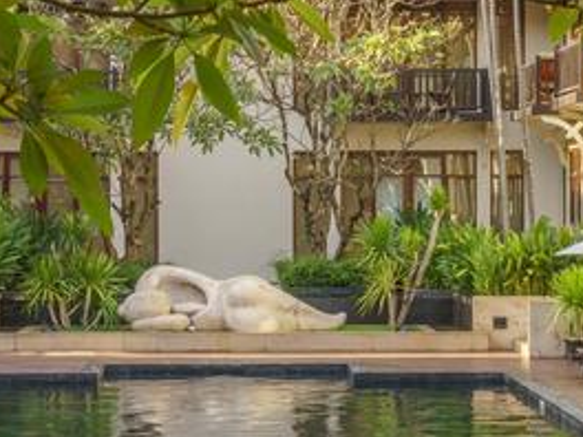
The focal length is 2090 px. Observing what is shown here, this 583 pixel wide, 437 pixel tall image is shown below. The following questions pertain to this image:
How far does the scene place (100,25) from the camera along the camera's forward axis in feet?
109

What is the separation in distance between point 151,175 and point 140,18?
117ft

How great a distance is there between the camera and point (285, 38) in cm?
365

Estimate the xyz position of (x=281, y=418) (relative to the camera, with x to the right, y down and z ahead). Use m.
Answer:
(-0.10, 2.05, 21.53)

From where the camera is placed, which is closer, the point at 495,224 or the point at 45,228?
the point at 45,228

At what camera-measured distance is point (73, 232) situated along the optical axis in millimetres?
32523

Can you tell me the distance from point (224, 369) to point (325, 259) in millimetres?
8503

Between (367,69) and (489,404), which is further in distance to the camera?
(367,69)

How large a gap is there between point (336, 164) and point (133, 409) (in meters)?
14.2

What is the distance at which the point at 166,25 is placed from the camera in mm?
3826

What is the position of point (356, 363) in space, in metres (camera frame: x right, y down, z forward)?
(0.82, 1.82, 26.51)

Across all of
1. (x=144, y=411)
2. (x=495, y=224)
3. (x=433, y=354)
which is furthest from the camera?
(x=495, y=224)

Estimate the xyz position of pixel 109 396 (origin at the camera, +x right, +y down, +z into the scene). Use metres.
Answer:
(-2.10, 2.05, 24.04)

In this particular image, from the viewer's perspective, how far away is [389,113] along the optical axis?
3876cm

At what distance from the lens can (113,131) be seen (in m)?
4.31

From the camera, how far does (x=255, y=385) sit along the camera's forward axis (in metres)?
25.3

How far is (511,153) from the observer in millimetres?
41613

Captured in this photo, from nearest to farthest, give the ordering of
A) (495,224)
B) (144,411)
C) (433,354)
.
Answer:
(144,411), (433,354), (495,224)

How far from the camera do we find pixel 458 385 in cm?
2520

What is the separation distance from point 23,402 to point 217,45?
19.7m

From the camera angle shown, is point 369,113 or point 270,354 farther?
point 369,113

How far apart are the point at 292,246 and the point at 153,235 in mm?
2719

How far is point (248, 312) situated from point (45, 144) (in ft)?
86.4
